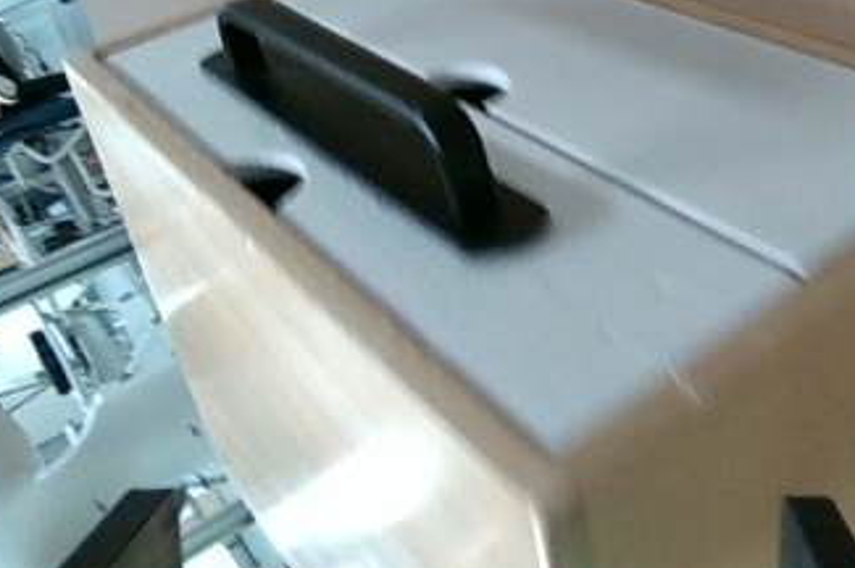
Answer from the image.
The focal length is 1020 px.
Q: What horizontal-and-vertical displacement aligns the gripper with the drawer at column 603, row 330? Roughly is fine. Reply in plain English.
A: 2 cm right and 1 cm up in the gripper's frame.
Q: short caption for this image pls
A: Wooden box with white panels and black handle
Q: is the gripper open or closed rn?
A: It's open, with the two dark fingertips far apart at the bottom corners.
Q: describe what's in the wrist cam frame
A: A tilted, slightly blurry close-up of a light wooden box with white panels, a black handle and curved cutouts, with a cluttered bright background at left and dark gripper tips at the bottom corners.
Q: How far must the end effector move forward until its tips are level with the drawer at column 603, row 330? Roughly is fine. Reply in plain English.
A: Estimated 8 cm.
